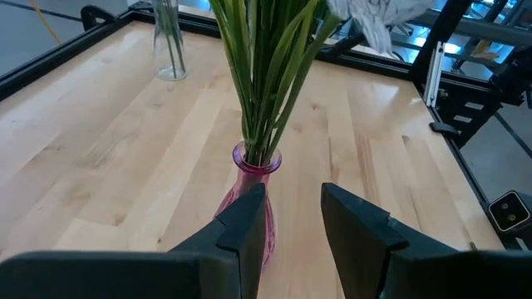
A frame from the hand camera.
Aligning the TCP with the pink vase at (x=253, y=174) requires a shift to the left.
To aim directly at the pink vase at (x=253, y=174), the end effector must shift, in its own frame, down.
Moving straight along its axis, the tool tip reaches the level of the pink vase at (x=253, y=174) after 8 cm.
